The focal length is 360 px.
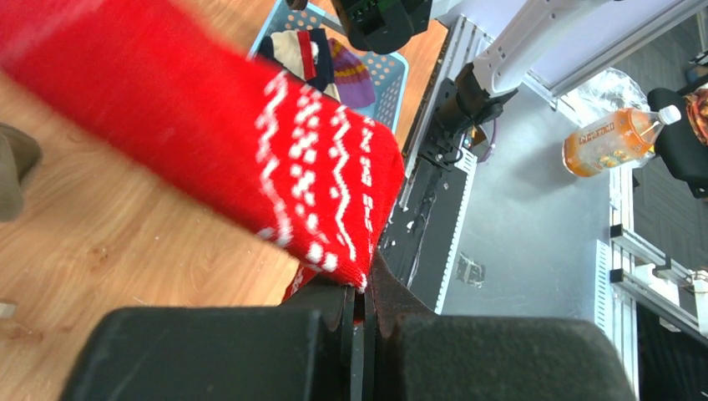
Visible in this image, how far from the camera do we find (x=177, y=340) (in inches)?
1.27

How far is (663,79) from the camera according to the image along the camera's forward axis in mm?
3185

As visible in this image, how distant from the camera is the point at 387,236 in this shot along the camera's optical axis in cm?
54.2

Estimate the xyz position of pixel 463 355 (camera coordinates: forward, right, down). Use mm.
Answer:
(32, 9, 13)

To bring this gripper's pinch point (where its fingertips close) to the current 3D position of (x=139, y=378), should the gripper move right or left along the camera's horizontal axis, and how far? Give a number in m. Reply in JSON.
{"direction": "left", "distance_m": 0.018}

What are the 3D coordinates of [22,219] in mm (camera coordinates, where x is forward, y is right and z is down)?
(359, -340, 15)

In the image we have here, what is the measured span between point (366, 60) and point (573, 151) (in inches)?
20.08

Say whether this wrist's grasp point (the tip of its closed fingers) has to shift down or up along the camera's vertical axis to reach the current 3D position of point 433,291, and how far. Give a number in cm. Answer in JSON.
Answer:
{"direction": "down", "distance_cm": 11.3}

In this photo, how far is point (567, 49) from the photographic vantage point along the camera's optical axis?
2.556ft

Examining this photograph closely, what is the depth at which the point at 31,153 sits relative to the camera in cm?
36.9

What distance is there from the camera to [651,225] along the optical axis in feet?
8.007

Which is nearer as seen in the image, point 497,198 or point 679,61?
point 497,198

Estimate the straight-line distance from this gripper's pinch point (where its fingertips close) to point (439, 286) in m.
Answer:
0.430

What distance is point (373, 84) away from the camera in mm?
592

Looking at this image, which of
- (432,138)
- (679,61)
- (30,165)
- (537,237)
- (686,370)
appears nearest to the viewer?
(30,165)

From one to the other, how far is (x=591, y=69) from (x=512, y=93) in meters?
0.385

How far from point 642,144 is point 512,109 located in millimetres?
247

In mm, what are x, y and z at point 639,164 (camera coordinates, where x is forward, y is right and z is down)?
(806, 631, -91)

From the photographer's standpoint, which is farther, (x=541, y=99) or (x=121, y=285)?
(x=541, y=99)

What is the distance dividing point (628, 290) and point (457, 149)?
1.580 feet

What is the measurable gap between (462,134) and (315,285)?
630 millimetres

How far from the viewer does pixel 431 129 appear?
64.2 cm

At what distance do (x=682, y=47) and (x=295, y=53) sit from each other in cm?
490.9

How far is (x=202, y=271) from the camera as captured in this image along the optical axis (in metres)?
0.416

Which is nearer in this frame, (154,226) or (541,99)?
(154,226)

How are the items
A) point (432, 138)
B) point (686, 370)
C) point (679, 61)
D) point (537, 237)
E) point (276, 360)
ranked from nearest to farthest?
point (276, 360)
point (432, 138)
point (537, 237)
point (686, 370)
point (679, 61)

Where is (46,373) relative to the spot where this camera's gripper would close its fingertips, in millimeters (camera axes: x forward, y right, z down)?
(182, -291, 138)
